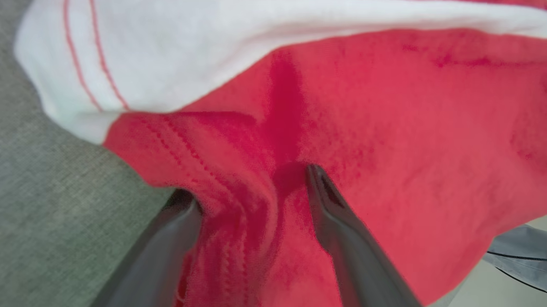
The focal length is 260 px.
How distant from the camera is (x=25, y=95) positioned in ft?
0.230

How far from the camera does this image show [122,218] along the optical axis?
3.39 inches

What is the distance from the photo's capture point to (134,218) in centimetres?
8.8

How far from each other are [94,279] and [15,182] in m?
0.042

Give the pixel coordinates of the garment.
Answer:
(388, 134)

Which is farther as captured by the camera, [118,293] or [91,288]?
[91,288]

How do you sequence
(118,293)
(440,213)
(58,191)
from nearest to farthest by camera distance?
1. (118,293)
2. (58,191)
3. (440,213)

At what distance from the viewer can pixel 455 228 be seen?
6.33 inches

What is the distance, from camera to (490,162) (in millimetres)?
160

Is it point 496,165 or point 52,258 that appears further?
point 496,165

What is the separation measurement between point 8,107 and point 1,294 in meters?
0.060

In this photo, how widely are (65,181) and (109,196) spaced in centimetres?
1.4

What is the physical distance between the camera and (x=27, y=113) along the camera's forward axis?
2.78 inches

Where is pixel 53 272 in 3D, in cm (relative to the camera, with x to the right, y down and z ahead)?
(-7.4, 4.0, 7.8)

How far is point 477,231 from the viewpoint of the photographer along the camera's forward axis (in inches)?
6.63

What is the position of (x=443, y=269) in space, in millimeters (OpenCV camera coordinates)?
(104, 71, 163)

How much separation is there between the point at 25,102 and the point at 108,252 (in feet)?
0.184

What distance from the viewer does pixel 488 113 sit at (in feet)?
0.517
